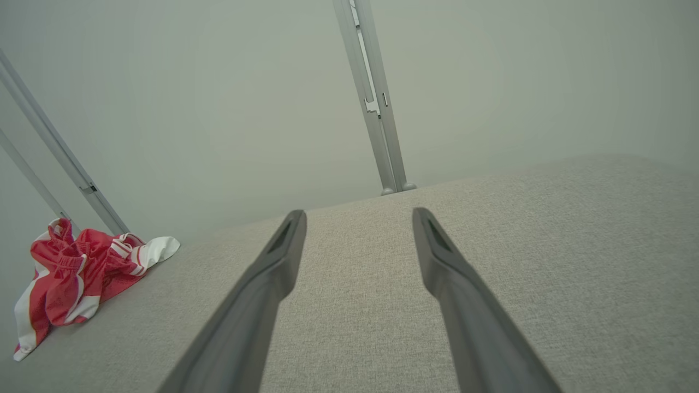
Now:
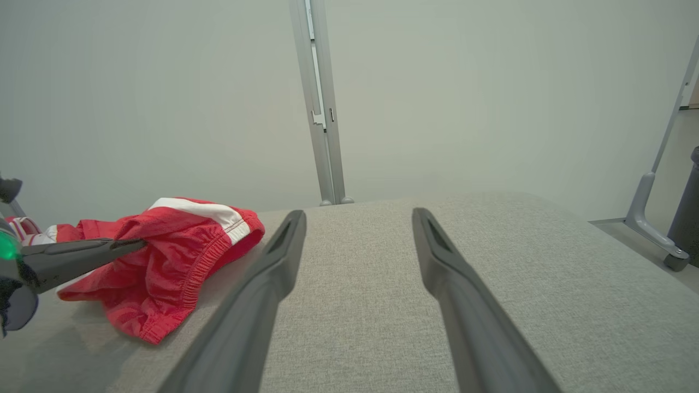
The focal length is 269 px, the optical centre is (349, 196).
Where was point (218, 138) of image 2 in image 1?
[279, 140]
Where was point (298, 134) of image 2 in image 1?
[353, 124]
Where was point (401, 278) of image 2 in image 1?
[491, 262]
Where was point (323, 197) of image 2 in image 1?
[384, 185]
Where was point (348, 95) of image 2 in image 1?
[400, 76]
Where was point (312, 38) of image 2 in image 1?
[357, 24]
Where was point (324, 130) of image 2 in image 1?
[378, 116]
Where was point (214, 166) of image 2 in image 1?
[278, 167]
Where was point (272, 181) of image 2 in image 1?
[332, 174]
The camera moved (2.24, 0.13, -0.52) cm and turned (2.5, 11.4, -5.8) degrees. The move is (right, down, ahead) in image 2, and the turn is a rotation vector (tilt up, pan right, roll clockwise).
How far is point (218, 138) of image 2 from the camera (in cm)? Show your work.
In image 1: (279, 140)
Lens distortion: small
Corrected for the turn = (279, 140) rotated by (-2.5, -11.4, 5.8) degrees = (225, 138)
Shift in x = 225 - 218 = 7 px, too small to triangulate
Estimated depth ≈ 72.4 cm
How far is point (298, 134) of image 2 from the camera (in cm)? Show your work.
In image 1: (353, 124)
Lens distortion: small
Corrected for the turn = (353, 124) rotated by (-2.5, -11.4, 5.8) degrees = (306, 134)
Shift in x = 306 - 298 = 8 px, too small to triangulate
Estimated depth ≈ 72.6 cm
